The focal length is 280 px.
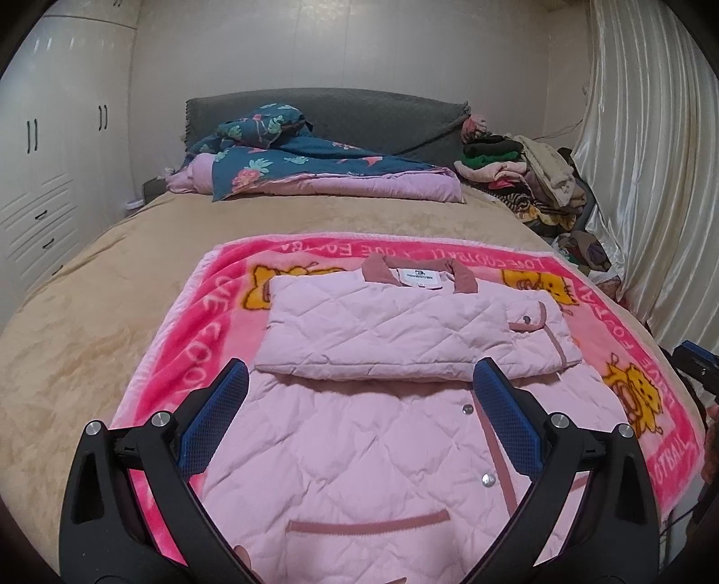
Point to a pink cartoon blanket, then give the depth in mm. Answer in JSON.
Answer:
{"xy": [198, 315], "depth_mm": 422}

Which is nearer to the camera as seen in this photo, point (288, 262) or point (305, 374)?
point (305, 374)

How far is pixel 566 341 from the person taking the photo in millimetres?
375

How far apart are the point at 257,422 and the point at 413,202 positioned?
1145 mm

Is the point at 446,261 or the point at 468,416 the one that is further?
the point at 446,261

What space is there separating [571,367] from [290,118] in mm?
1507

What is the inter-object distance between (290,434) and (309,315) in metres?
0.163

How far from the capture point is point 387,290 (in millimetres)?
416

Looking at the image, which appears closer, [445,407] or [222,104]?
[445,407]

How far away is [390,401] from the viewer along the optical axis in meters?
0.303

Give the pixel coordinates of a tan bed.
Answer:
(113, 292)

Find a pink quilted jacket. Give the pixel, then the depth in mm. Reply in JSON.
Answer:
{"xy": [382, 454], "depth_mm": 242}

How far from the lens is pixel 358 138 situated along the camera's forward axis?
1.783 meters

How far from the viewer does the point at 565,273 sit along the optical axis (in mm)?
680

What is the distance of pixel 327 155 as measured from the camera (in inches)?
51.89

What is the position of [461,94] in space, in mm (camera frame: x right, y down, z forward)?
(852, -1602, 1792)

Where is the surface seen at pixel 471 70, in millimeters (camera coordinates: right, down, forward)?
(950, -1827, 1677)

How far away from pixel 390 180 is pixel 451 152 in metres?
0.987

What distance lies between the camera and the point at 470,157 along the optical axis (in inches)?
66.86

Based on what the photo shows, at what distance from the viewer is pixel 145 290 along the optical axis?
0.509 metres
